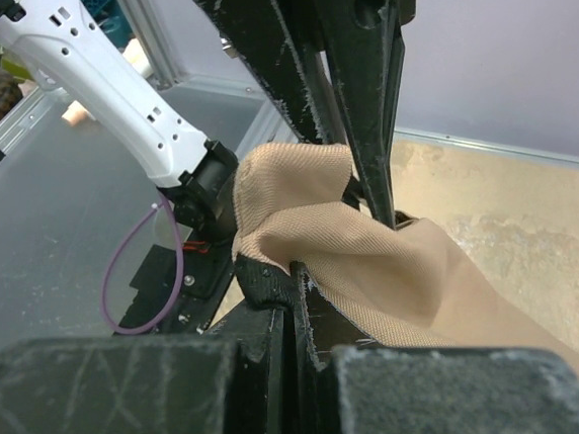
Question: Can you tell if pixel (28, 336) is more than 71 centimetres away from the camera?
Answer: Nope

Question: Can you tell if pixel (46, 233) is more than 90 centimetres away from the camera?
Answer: Nope

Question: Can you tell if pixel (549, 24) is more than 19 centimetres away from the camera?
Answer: Yep

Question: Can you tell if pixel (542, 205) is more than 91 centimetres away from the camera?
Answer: Nope

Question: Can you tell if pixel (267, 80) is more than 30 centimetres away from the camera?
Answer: Nope

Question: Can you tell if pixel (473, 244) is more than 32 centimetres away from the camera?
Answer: Yep

